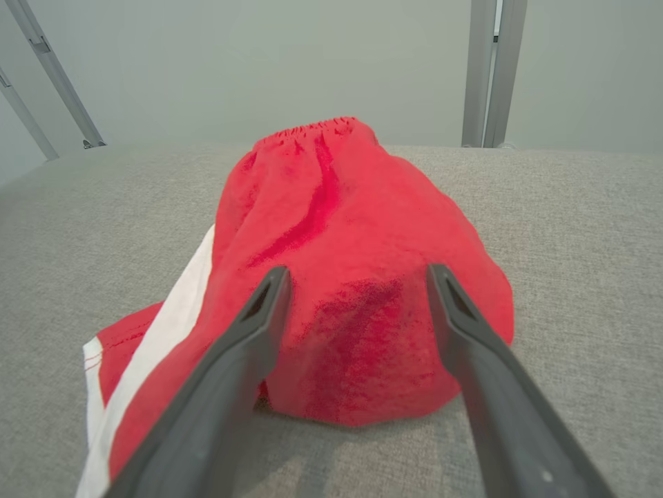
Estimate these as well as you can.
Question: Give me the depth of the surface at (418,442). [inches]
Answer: 5.2 inches

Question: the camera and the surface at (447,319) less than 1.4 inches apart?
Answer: no

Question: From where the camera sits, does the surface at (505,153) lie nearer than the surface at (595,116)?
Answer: yes

